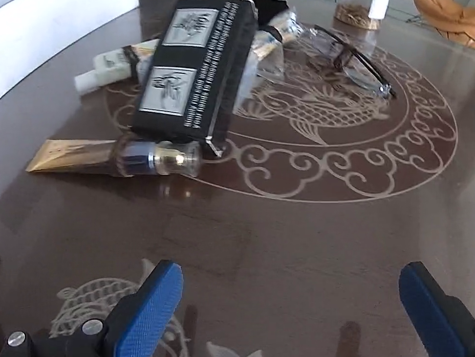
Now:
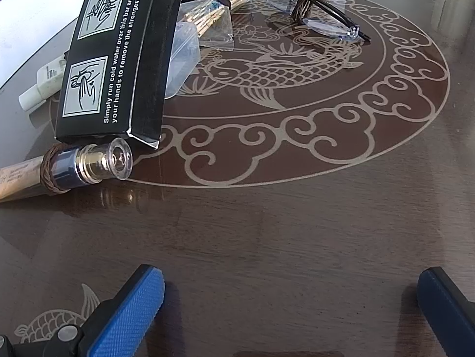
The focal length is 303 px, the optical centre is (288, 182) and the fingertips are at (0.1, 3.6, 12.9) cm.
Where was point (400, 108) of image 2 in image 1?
[416, 159]
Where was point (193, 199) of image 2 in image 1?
[251, 204]
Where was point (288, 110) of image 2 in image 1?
[329, 146]
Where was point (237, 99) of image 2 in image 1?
[287, 129]
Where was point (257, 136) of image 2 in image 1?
[304, 163]
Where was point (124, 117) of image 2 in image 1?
[206, 125]
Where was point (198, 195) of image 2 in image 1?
[256, 202]
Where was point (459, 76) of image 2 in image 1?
[464, 136]
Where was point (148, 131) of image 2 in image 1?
[218, 141]
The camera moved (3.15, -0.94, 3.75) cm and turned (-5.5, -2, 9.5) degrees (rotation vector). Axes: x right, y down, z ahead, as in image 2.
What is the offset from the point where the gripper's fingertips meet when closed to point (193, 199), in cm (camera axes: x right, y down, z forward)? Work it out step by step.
Same point in image 1: (251, 204)
Lens distortion: small
With the camera's turn undone = (251, 204) rotated by (5.5, 2, -9.5) degrees = (263, 180)
Parallax in x = 263 - 193 = 70 px
Pixels from centre = 263 - 288 = -25 px
Depth = (focal length * move right - pixels from centre * move ahead) / parallax = (303 * 3.15 - (-25) * 3.75) / 70 = (954.45 - (-93.75)) / 70 = 1048.2 / 70 = 15.0 cm
Right of the camera: about -4.9 cm
Down from the camera: about 0.9 cm
Offset = (right, down, depth) - fingertips = (-4.9, 0.9, 15.0) - (0.1, 3.6, 12.9) = (-5.0, -2.7, 2.1) cm
Would the fingertips close on that exact spot? no
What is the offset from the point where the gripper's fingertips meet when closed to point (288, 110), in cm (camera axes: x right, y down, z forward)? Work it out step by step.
Same point in image 1: (329, 146)
Lens distortion: small
With the camera's turn undone = (329, 146) rotated by (5.5, 2, -9.5) degrees = (331, 109)
Parallax in x = 331 - 288 = 43 px
Pixels from centre = 331 - 288 = 43 px
Depth = (focal length * move right - pixels from centre * move ahead) / parallax = (303 * 3.15 - 43 * 3.75) / 43 = (954.45 - 161.25) / 43 = 793.2 / 43 = 18.4 cm
Right of the camera = (x - centre x) * depth / focal length = (288 - 288) * 18.4 / 303 = 0.0 cm
Down from the camera = (y - centre y) * depth / focal length = (110 - 182) * 18.4 / 303 = -4.4 cm
Offset = (right, down, depth) - fingertips = (0.0, -4.4, 18.4) - (0.1, 3.6, 12.9) = (-0.1, -8.0, 5.5) cm
Would the fingertips close on that exact spot? no
